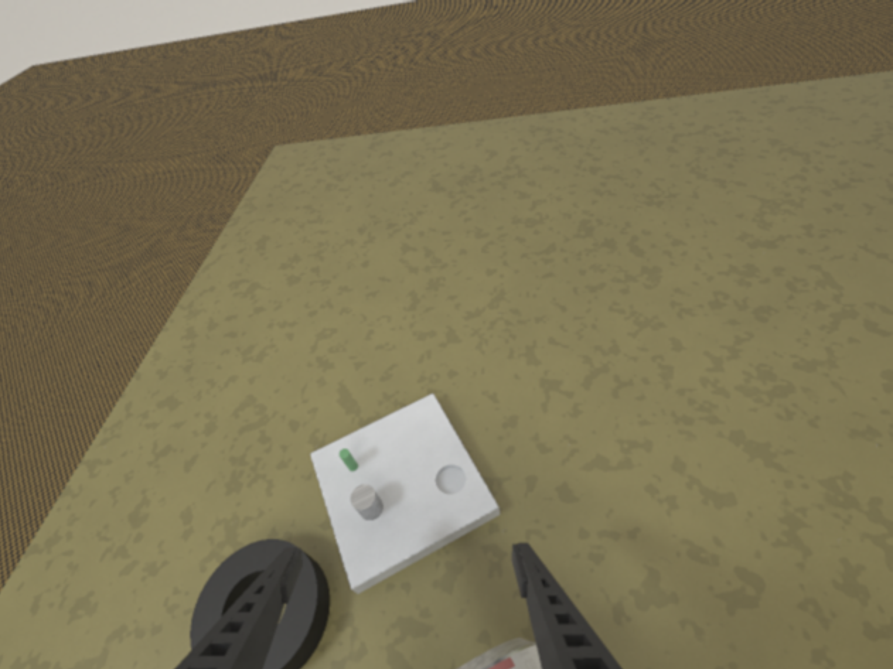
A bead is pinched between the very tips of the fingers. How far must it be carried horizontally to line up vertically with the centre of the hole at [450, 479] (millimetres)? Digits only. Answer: 54
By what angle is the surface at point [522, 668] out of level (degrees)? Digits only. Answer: 48
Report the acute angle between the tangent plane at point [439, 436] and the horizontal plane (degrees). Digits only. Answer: 0
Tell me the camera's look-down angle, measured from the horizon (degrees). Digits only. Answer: 49
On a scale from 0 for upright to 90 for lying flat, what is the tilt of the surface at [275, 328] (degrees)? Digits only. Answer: 90
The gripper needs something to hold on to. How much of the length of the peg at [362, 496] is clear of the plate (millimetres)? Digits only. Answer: 17
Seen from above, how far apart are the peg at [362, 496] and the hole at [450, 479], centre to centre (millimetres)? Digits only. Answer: 46
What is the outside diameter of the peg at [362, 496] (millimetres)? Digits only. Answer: 13
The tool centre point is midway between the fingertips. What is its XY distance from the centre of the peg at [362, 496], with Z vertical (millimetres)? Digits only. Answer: 52
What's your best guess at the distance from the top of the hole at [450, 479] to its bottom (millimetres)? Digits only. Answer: 5
